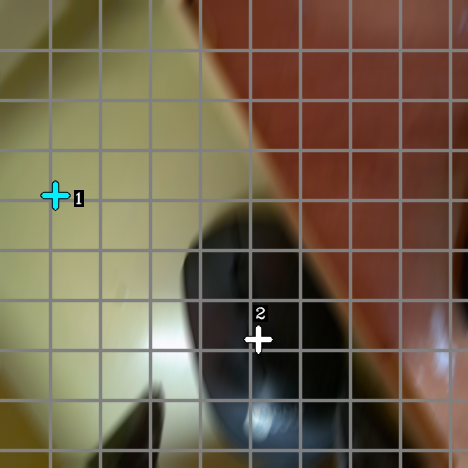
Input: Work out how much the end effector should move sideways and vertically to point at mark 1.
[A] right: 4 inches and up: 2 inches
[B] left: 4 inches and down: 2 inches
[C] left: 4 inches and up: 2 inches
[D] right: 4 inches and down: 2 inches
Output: C
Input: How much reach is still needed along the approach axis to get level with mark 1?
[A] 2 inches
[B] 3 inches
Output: B
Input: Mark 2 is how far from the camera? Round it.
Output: 4 inches
